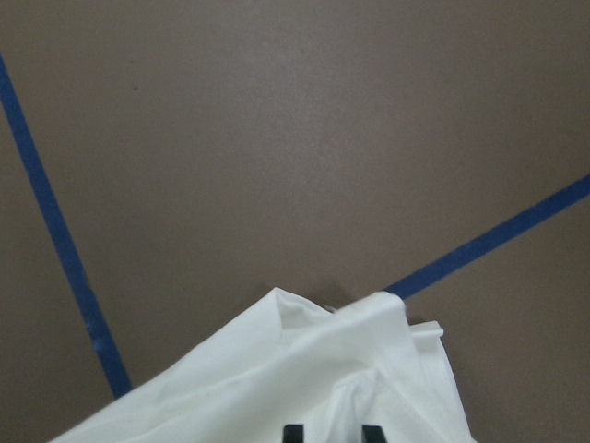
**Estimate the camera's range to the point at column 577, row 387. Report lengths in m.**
0.207 m

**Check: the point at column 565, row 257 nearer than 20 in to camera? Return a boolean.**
true

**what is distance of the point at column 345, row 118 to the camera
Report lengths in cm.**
25.8 cm

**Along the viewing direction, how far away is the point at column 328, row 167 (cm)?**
24.8 cm

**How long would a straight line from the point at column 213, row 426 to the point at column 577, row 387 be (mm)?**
176 mm

